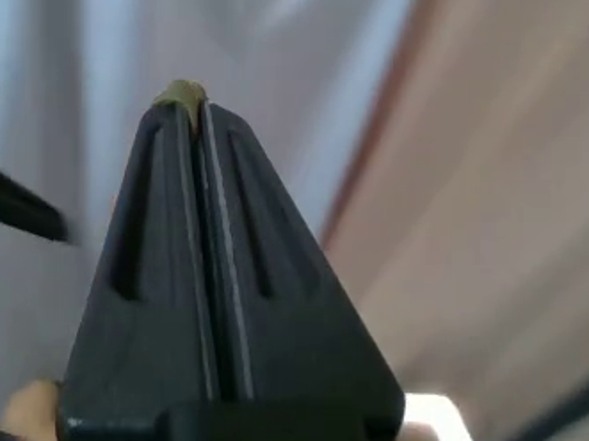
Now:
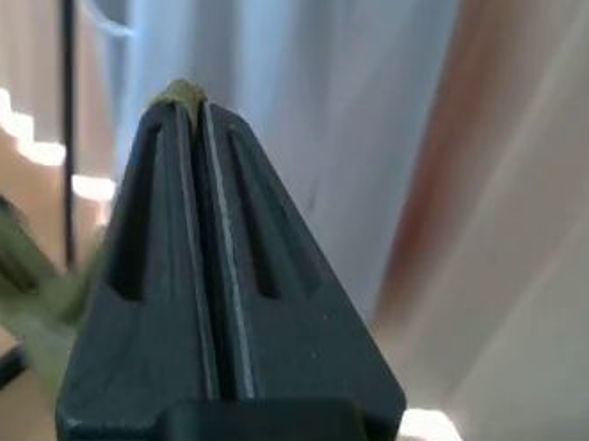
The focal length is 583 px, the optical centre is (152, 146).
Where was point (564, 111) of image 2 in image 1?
[478, 42]
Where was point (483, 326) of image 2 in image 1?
[388, 252]
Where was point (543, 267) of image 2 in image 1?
[447, 195]
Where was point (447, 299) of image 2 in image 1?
[357, 227]
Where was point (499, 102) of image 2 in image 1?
[417, 32]
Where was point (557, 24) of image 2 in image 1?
out of view
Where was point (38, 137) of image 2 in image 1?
out of view
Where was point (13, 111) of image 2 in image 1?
out of view
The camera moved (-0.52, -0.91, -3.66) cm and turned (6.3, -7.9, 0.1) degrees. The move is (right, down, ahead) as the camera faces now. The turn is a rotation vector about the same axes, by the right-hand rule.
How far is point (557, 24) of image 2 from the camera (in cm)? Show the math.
Same point in image 1: out of view, so can't triangulate
Estimated depth ≈ 56.7 cm
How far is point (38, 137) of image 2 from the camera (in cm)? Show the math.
Same point in image 1: out of view, so can't triangulate
Estimated depth ≈ 130.7 cm
